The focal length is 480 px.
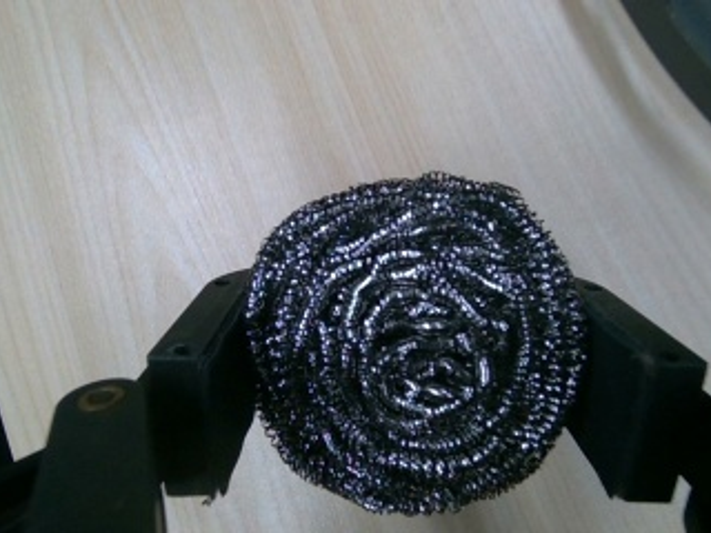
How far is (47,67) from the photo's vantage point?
0.552ft

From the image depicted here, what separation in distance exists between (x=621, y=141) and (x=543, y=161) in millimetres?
23

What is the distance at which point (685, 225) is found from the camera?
0.140m

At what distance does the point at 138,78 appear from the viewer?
16.4 cm

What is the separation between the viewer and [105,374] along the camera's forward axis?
0.156m

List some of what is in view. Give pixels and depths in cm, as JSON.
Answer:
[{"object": "round steel-wool scourer", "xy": [416, 343], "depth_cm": 6.2}]

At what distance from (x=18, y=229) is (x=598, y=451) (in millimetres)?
182

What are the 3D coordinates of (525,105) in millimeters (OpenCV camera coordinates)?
(52, -49, 148)

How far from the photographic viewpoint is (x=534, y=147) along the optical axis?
0.147m

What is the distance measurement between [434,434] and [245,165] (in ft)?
0.385

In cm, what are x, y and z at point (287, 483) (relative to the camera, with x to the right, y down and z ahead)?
(-2.1, 6.6, 14.7)

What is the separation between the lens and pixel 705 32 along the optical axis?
12.7 cm

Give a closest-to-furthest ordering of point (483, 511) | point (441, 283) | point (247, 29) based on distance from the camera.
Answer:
point (441, 283) → point (483, 511) → point (247, 29)

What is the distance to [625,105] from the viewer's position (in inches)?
5.69

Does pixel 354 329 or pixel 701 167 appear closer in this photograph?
pixel 354 329

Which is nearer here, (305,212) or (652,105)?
(305,212)

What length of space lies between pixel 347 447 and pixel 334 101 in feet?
0.390

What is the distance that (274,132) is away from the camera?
0.157m
